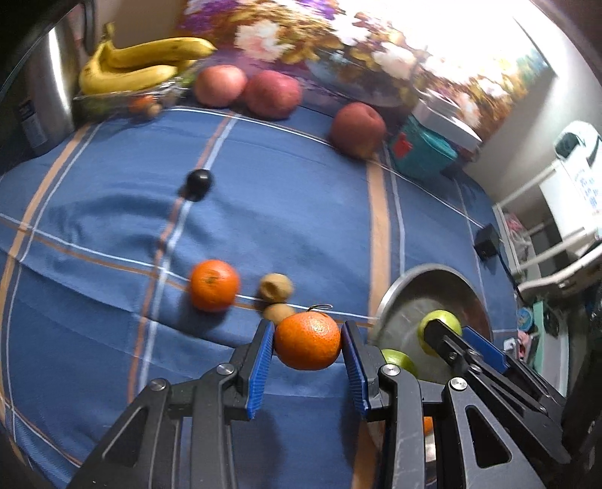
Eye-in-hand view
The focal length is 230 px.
- the spot at (133, 336) distance from the spot at (225, 334) (centimeters): 8.0
- nearer the camera, the spot at (480, 312) or the spot at (221, 305): spot at (221, 305)
- camera depth of the spot at (188, 360) (centimeters): 15.3
